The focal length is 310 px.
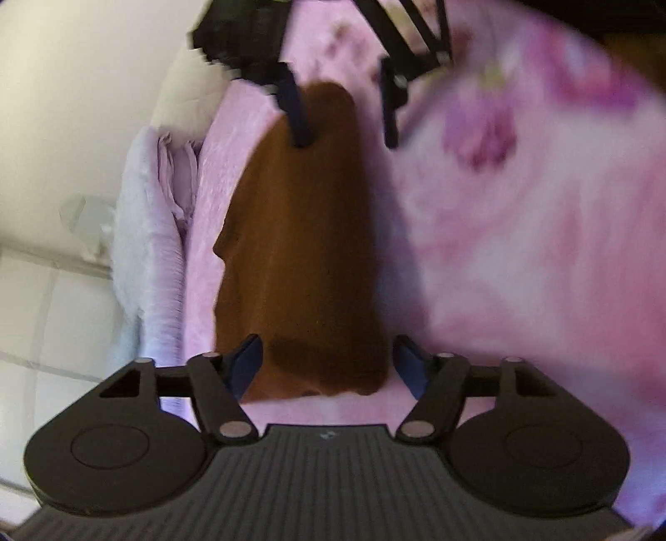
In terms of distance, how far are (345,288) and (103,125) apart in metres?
1.713

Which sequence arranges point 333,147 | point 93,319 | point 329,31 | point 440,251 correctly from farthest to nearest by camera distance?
point 93,319
point 329,31
point 333,147
point 440,251

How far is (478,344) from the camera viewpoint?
0.127 metres

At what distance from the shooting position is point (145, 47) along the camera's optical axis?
3.072ft

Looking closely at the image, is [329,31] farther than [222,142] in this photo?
No

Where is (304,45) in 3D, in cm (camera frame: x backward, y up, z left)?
(-37.5, 32.7, 3.3)

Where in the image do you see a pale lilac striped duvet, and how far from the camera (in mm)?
(145, 258), 778 mm

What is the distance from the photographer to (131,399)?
6.3 centimetres

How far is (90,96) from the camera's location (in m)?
1.023

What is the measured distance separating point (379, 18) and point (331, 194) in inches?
4.38

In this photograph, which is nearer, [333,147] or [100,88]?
[333,147]

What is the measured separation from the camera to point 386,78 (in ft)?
0.504

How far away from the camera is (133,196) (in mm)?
857

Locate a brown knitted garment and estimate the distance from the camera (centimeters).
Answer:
[299, 249], 18.1 centimeters

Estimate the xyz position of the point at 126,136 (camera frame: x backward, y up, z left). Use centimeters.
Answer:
(-127.1, 67.7, 104.7)

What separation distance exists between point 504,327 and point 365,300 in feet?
0.247

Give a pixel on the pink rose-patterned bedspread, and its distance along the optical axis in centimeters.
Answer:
(520,249), 11.7 centimeters

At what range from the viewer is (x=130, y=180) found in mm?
886

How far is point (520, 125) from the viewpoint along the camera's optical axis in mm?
114

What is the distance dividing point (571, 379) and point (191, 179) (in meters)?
1.141
